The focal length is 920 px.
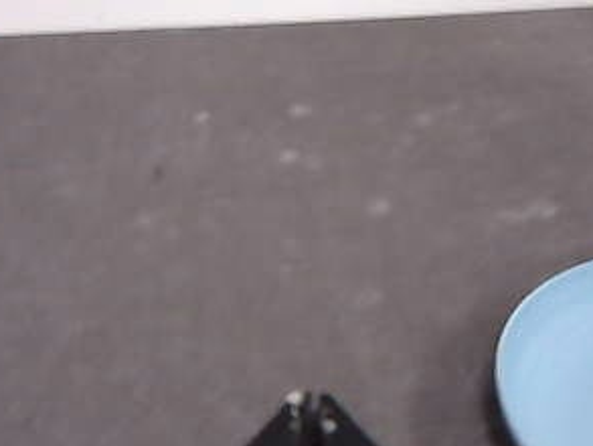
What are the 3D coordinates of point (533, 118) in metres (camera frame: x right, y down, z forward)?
(0.152, -0.067, 0.591)

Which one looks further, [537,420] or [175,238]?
[175,238]

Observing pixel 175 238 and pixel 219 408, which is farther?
pixel 175 238

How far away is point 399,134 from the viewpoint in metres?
0.574

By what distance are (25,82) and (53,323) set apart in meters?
0.311

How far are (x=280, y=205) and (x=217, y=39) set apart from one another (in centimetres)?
29.0

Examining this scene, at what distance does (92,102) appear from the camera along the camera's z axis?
0.623 metres

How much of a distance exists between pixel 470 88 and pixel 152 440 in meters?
0.392

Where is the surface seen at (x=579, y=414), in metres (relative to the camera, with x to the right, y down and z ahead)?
(0.104, 0.070, 0.334)

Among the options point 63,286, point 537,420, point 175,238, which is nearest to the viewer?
point 537,420

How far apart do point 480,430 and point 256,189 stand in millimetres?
216

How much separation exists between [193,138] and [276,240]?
0.448ft

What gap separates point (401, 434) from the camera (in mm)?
334

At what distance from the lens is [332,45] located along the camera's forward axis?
723 mm

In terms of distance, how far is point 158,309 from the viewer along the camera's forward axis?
1.336 feet

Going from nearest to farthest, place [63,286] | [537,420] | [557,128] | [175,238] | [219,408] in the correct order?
[537,420], [219,408], [63,286], [175,238], [557,128]

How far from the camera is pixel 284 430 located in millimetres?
116

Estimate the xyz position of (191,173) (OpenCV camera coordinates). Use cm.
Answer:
(-6.0, -2.8, 52.6)

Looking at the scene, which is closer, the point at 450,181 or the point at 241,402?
the point at 241,402

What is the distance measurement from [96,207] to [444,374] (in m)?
0.220

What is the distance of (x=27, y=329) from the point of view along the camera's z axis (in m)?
0.394

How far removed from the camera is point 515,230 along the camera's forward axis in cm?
46.6

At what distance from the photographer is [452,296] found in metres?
0.414
